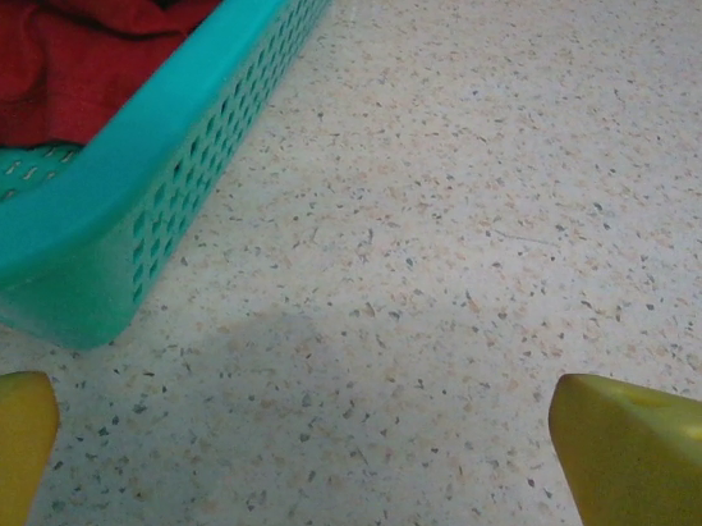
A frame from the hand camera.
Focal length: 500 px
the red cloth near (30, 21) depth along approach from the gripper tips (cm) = 14.2
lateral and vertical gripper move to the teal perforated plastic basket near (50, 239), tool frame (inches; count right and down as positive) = [-1.7, -1.2]
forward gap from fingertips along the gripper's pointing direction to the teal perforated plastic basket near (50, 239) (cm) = 0.5
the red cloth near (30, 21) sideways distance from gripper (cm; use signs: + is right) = -10.9
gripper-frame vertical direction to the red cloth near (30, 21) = up
